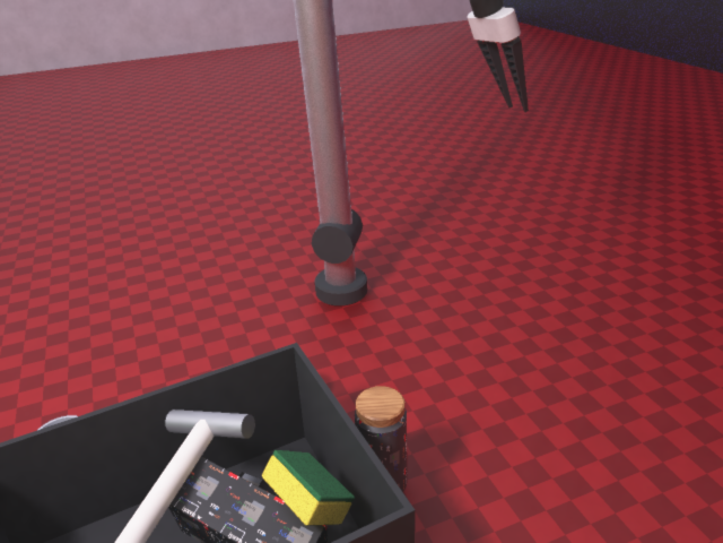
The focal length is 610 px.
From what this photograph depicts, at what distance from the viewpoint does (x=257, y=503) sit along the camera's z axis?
661 mm

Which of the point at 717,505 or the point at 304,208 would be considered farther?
the point at 304,208

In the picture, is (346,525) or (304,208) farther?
(304,208)

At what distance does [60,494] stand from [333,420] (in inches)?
13.62

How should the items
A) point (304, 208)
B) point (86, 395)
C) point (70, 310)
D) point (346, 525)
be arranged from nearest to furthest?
point (346, 525) → point (86, 395) → point (70, 310) → point (304, 208)

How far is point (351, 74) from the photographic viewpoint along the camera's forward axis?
2.739 metres

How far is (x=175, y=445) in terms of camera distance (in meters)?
0.792

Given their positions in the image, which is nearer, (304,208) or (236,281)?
(236,281)

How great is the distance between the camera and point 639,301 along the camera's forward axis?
1.159 metres

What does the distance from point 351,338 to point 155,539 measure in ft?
1.519

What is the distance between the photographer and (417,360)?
1.039 meters

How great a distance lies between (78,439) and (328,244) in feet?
1.790

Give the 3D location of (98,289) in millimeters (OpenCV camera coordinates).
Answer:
(-547, 36, 1276)

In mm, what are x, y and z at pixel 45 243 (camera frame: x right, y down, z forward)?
(-752, -66, 1459)

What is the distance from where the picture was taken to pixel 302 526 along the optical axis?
0.647 metres

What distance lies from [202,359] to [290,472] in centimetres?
46.3

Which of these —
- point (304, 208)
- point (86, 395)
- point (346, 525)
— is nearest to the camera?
point (346, 525)

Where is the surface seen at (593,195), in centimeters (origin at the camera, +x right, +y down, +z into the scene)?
(59.3, -19.5, 156.6)

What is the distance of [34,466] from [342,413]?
363mm

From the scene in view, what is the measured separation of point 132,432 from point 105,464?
0.172 ft

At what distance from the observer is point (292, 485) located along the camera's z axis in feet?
2.122

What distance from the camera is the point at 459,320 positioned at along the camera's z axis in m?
1.131

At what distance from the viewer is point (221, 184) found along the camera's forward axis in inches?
67.75
